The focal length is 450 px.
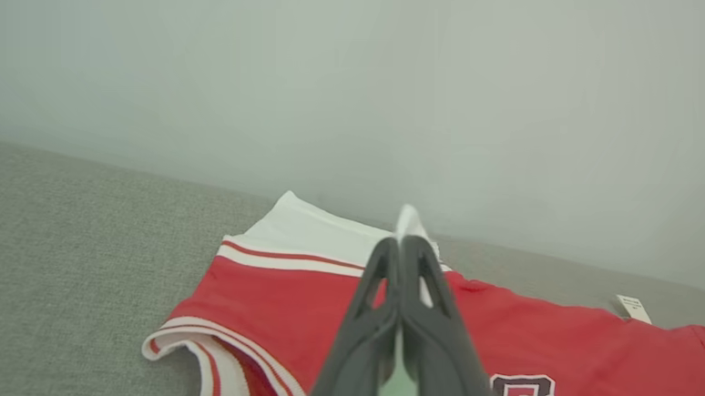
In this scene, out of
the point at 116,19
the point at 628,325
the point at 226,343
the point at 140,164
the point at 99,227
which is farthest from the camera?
the point at 140,164

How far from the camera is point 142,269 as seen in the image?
232 mm

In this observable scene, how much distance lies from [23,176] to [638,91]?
2.050 feet

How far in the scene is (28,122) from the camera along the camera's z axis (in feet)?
1.49

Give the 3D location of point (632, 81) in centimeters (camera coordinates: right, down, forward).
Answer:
(34.7, -14.5, 52.6)

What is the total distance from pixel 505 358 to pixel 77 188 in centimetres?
28.1

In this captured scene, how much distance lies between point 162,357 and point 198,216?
122 mm

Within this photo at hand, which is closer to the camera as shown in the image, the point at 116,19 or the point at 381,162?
the point at 116,19

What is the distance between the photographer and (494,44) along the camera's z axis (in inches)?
18.99

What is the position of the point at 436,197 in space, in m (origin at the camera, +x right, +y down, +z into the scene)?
(0.111, -0.001, 0.568)

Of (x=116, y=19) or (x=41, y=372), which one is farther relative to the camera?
(x=116, y=19)

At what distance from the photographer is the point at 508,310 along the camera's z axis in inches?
12.08

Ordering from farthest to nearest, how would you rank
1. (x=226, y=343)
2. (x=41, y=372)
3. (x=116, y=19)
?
(x=116, y=19)
(x=226, y=343)
(x=41, y=372)

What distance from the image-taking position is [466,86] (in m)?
0.50

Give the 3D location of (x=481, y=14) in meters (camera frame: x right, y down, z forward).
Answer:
(0.135, -0.191, 0.465)

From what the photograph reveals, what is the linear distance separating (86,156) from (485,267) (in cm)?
41.1

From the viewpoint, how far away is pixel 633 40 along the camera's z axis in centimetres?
50.1

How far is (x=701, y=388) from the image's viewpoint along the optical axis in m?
0.30

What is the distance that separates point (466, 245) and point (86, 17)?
401 millimetres

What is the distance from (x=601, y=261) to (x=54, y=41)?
2.475 feet

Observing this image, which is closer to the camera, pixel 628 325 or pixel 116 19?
pixel 628 325

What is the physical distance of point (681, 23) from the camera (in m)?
0.50

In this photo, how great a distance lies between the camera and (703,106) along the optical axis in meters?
0.56
